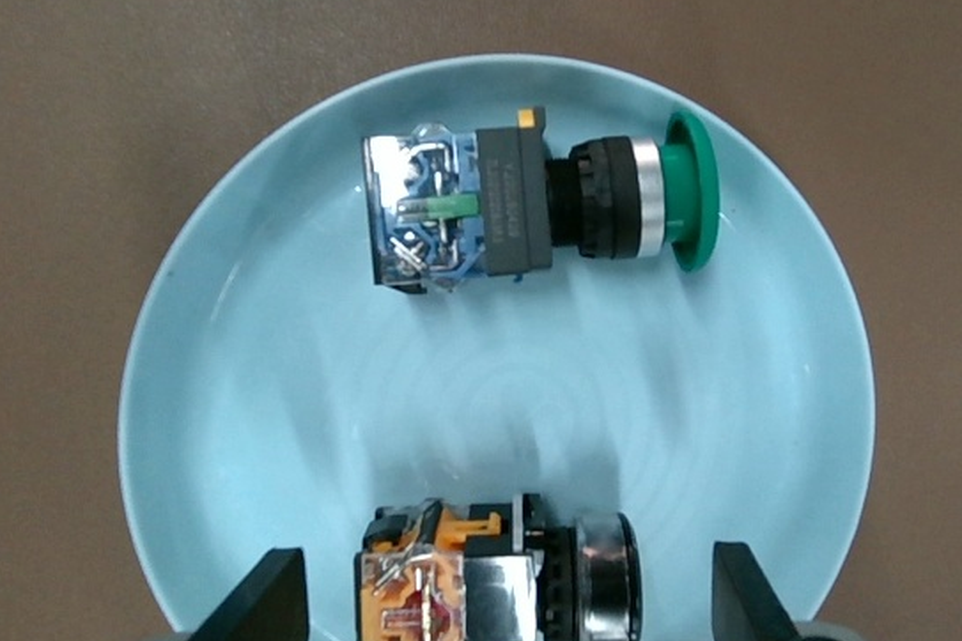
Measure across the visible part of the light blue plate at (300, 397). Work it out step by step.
Actual size ≈ 18.2 cm
Opposite edges: (124, 386), (870, 386)
Size in the image = 870 − 124 = 746 px
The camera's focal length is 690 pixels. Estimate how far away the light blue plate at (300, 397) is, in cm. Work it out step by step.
Depth = focal length × actual size / size in the image = 690 × 18.2 / 746 = 16.8 cm
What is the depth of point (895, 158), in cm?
19.4
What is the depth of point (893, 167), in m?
0.194
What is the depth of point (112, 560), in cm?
17.6
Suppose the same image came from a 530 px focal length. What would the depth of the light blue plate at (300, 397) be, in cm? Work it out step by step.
Depth = focal length × actual size / size in the image = 530 × 18.2 / 746 = 12.9 cm
